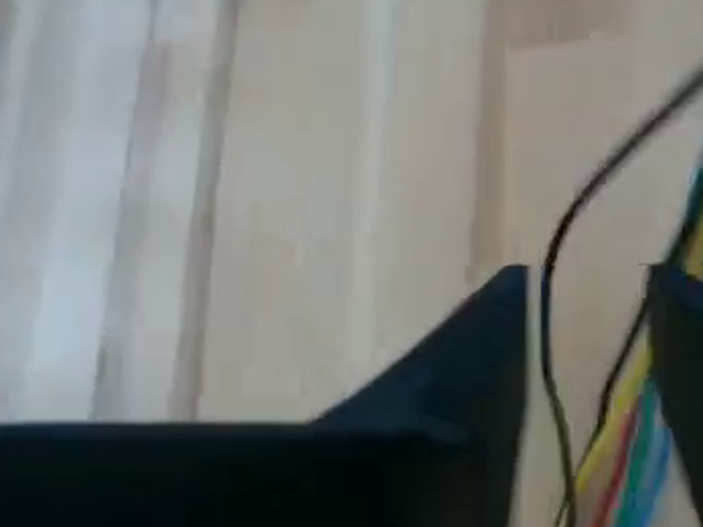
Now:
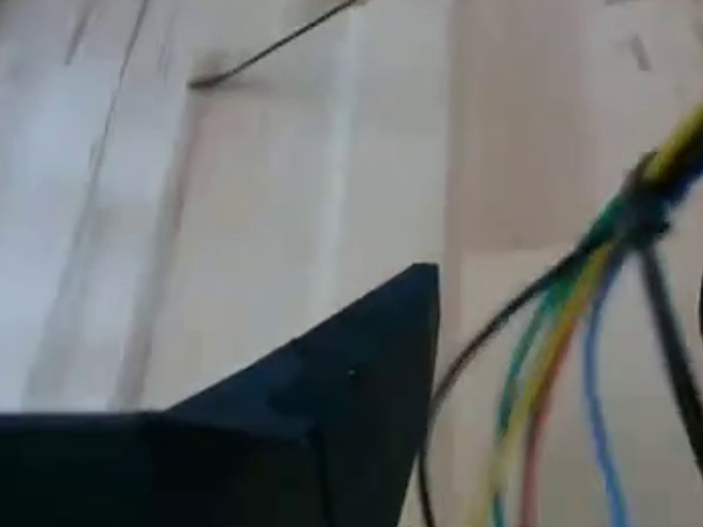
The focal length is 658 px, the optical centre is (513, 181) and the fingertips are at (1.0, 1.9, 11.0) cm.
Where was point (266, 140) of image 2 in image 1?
[312, 0]
